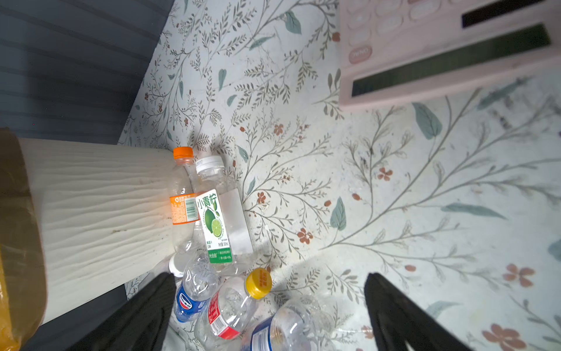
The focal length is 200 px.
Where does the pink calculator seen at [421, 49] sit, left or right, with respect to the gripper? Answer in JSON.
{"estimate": "right"}
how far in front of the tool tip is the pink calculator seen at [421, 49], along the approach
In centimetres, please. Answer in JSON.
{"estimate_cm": 10}
